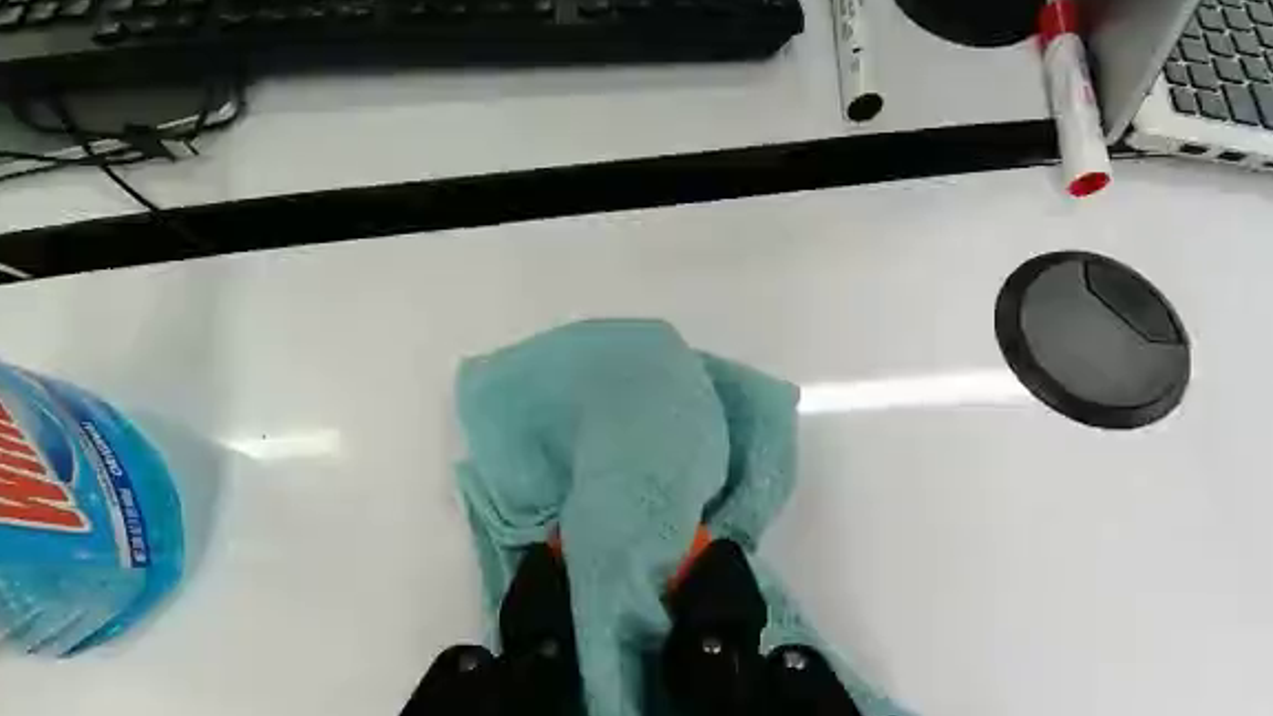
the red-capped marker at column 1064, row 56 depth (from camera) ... 265 mm.
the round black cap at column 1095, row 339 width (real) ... 90 mm.
